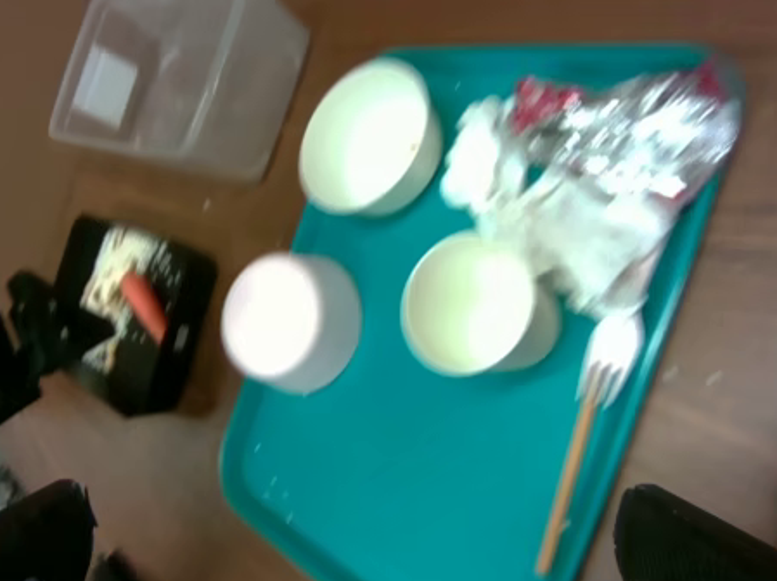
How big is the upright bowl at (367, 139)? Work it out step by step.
Physical size ≈ 11.9 cm
Opposite edges: (366, 215), (375, 60)
Apparent size = sqrt((375 - 366)^2 + (215 - 60)^2) = 155 px
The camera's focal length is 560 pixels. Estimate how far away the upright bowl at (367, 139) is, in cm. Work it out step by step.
Depth = focal length * physical size / apparent size = 560 * 11.9 / 155 = 43.0 cm
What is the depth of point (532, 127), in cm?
35.5
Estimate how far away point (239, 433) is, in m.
0.498
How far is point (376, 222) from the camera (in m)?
0.459
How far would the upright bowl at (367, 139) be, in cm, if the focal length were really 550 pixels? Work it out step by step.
Depth = focal length * physical size / apparent size = 550 * 11.9 / 155 = 42.2 cm
